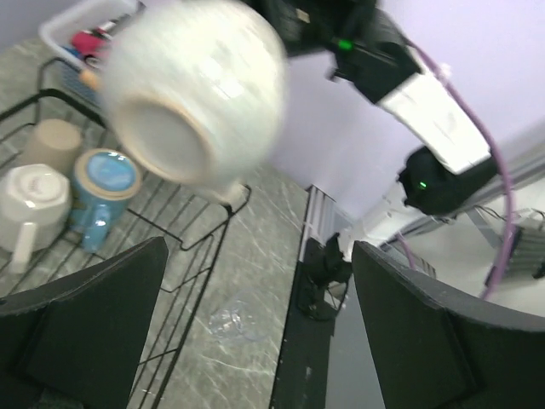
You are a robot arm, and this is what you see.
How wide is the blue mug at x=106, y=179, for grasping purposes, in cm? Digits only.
7.6
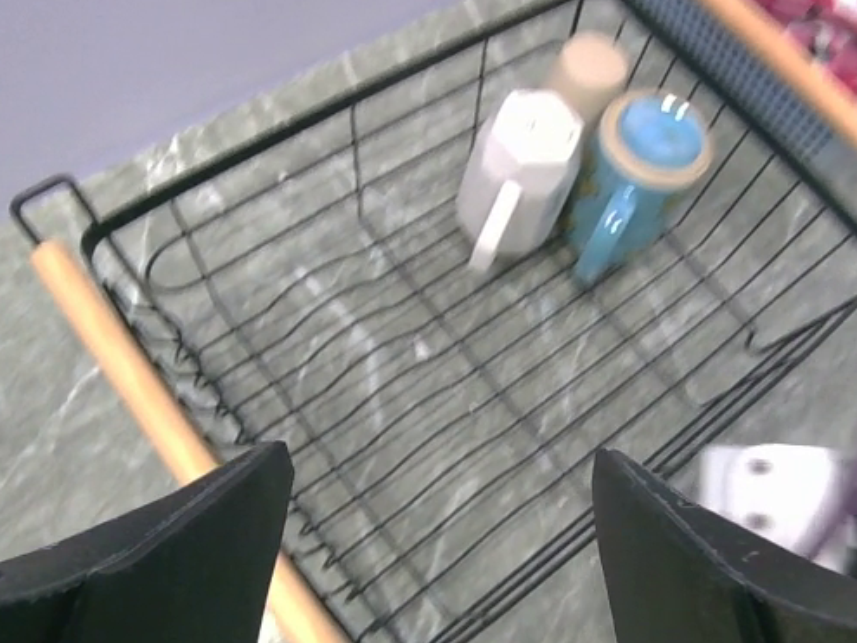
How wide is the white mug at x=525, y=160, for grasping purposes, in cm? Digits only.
7.8
